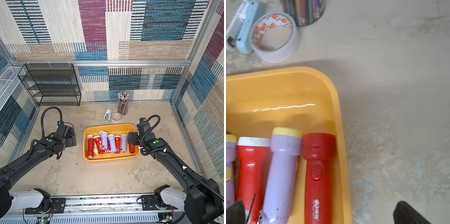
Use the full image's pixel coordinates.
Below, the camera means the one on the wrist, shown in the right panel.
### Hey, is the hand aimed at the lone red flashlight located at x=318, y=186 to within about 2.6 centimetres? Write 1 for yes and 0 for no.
0

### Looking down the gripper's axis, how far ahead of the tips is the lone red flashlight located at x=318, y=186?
Approximately 8 centimetres.

